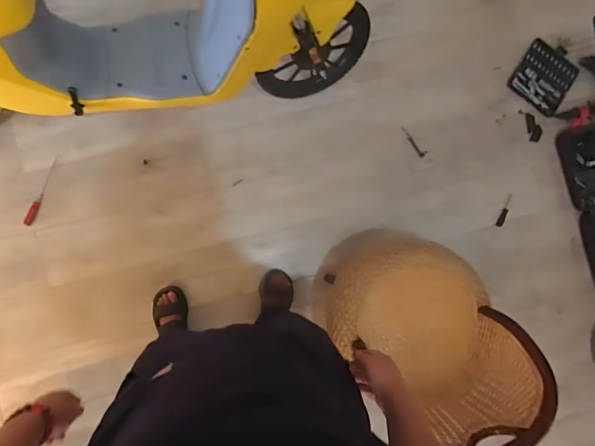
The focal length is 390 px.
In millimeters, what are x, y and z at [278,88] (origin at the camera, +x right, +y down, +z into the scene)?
(-68, -460, 1330)

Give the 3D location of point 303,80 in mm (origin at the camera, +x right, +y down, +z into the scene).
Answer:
(19, -490, 1345)

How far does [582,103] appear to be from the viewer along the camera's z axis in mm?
1596

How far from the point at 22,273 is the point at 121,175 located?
1.464ft

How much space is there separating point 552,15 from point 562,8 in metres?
0.04

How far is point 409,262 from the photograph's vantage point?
3.830 ft

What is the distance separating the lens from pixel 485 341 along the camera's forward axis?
1.15 meters

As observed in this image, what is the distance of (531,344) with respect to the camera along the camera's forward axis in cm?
104.4

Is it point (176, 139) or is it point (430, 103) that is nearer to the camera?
point (176, 139)

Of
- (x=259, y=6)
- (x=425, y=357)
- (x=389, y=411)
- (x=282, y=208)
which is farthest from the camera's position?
(x=282, y=208)

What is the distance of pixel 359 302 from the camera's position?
3.662 feet

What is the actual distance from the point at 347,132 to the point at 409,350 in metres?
0.78

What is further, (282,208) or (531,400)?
(282,208)

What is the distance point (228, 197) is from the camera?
1.41m

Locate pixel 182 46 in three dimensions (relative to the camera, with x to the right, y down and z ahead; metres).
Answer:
(-0.337, -0.514, 1.120)

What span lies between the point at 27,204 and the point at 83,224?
17.9cm

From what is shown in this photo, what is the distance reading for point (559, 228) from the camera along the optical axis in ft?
5.28

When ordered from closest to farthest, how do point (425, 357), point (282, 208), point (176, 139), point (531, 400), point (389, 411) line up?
point (389, 411) < point (531, 400) < point (425, 357) < point (176, 139) < point (282, 208)

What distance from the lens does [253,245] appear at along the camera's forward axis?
4.821ft

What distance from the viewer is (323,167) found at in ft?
4.84

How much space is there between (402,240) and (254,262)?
550 millimetres

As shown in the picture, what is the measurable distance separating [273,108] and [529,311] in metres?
1.28

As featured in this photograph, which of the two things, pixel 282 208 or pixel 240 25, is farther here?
pixel 282 208
